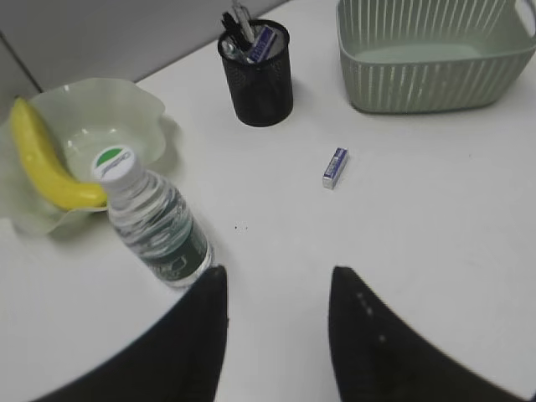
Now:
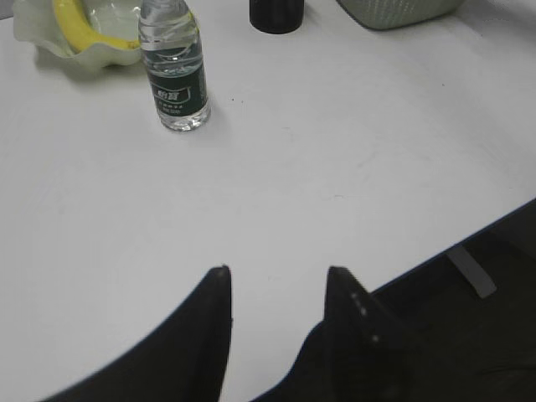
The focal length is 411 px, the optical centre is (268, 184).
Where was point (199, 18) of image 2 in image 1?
[182, 123]
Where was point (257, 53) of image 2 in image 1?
[252, 157]
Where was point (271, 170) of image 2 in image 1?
[295, 321]
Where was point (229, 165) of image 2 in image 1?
[246, 323]
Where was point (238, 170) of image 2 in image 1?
[257, 329]
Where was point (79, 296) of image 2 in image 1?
out of view
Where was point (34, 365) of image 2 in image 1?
out of view
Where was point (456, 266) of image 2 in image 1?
hidden
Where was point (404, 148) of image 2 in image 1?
[443, 259]
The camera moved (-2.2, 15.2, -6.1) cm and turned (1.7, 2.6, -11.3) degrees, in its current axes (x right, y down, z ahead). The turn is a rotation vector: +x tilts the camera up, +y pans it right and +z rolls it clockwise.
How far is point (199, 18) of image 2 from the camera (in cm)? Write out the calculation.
Match in image 1: (182, 123)
Lens distortion: small
Corrected for the turn = (182, 123) rotated by (-1.7, -2.6, 11.3) degrees = (175, 117)
Disparity in y = 117 - 18 = 99 px
Pixels from centre = 117 - 184 = -67 px
Depth = (focal length * move down - pixels from centre * move ahead) / disparity = (411 * 15.2 - (-67) * (-6.1)) / 99 = (6247.2 - 408.7) / 99 = 5838.5 / 99 = 59.0 cm
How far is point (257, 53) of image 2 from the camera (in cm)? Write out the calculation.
Match in image 1: (252, 157)
Lens distortion: small
Corrected for the turn = (252, 157) rotated by (-1.7, -2.6, 11.3) degrees = (238, 165)
Disparity in y = 165 - 53 = 112 px
Pixels from centre = 165 - 184 = -19 px
Depth = (focal length * move down - pixels from centre * move ahead) / disparity = (411 * 15.2 - (-19) * (-6.1)) / 112 = (6247.2 - 115.9) / 112 = 6131.3 / 112 = 54.7 cm
